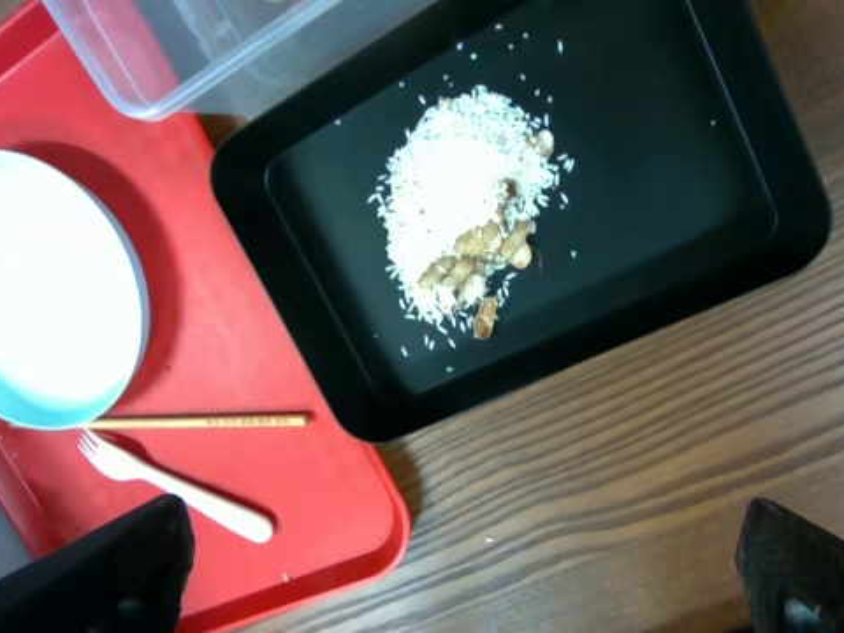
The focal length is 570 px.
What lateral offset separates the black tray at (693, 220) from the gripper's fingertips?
0.119 meters right
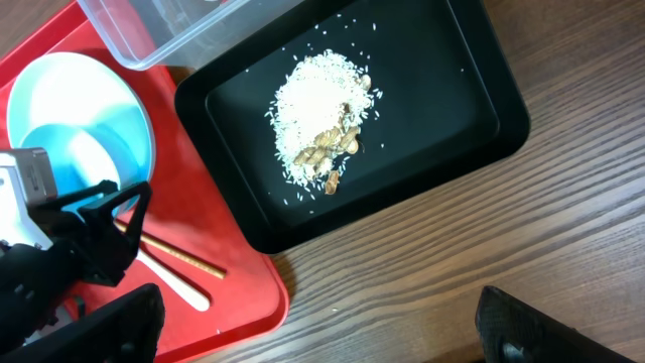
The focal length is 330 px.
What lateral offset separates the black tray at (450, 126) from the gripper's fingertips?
0.119 meters right
